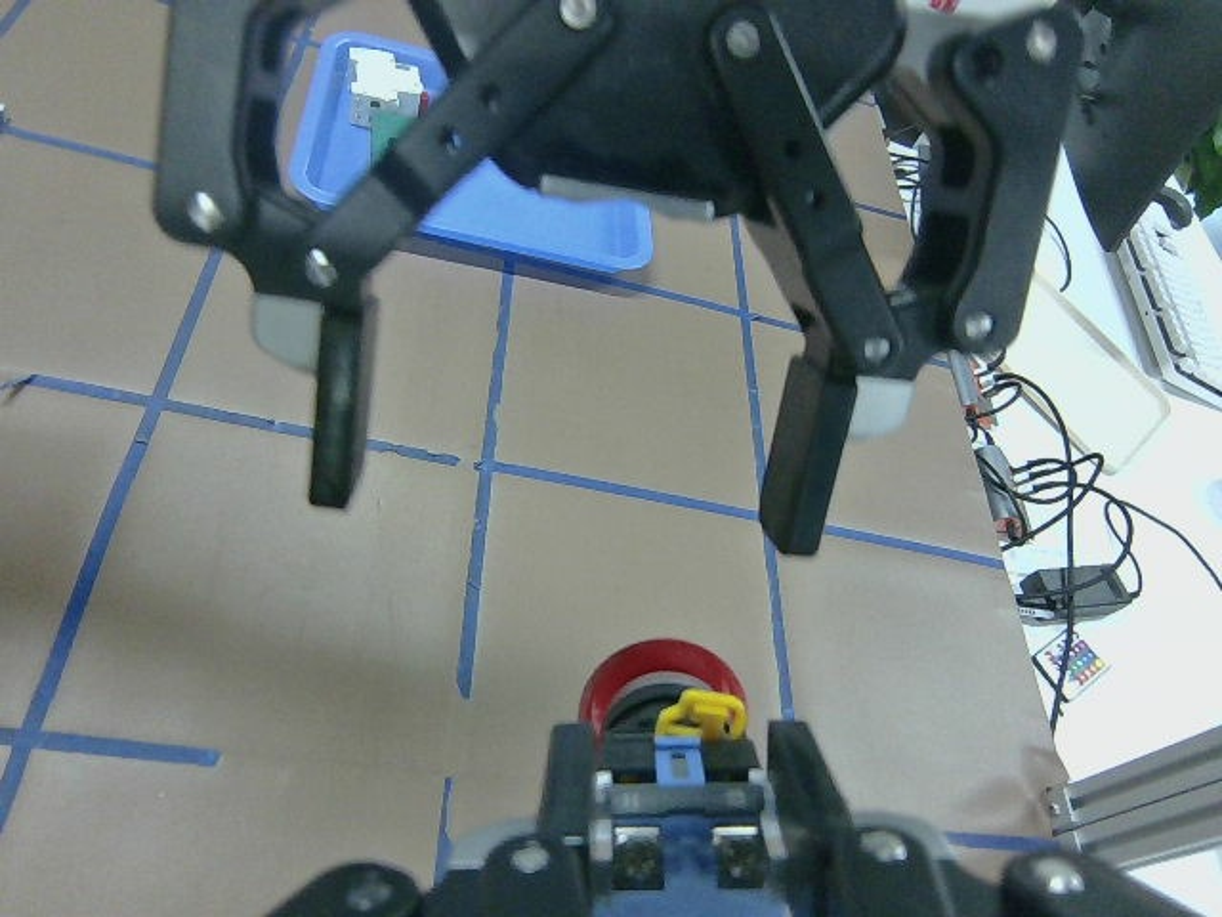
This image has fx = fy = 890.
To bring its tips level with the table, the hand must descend four hundred sixteen millimetres.
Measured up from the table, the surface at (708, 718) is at four hundred twenty-three millimetres.
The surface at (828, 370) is four hundred fifty-seven millimetres above the table.
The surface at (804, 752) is four hundred forty-four millimetres above the table.
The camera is five hundred sixty-eight millimetres above the table.
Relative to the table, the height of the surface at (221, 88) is four hundred sixty-seven millimetres.
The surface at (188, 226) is four hundred forty-six millimetres above the table.
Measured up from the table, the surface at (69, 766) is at zero millimetres.
